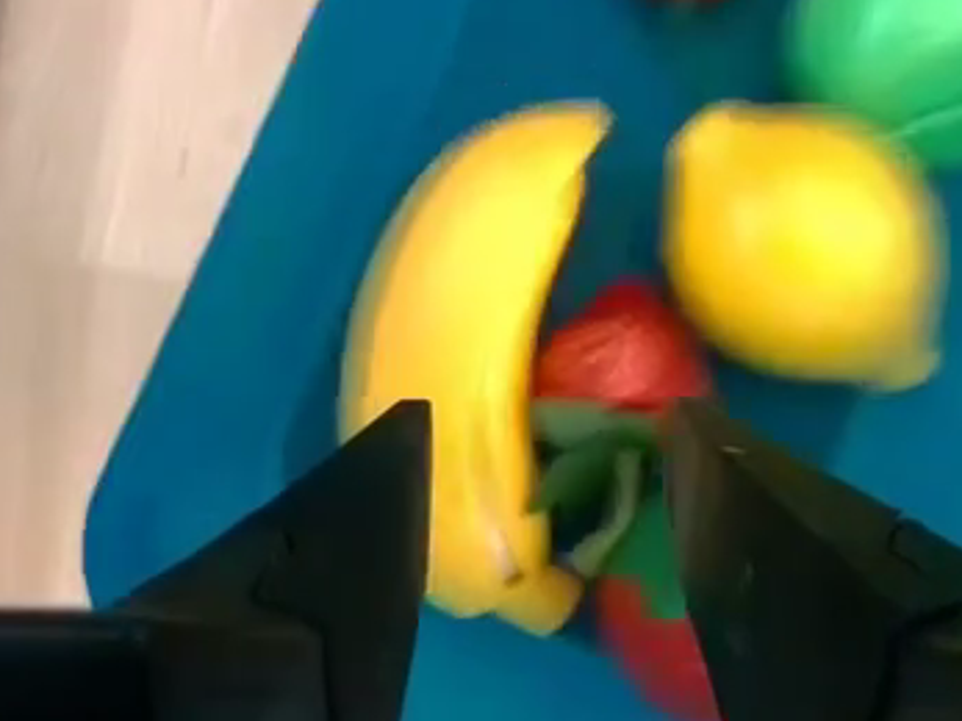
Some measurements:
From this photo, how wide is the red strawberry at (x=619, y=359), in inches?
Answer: approx. 1.0 in
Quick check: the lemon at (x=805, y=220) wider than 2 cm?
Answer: yep
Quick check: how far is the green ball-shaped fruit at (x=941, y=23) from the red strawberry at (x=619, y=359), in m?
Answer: approx. 0.076 m
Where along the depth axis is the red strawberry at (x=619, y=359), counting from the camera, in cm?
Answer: approx. 15.1 cm
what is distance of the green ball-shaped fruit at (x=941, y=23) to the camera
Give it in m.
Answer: approx. 0.145 m
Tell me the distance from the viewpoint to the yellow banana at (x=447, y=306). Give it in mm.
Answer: approx. 147 mm
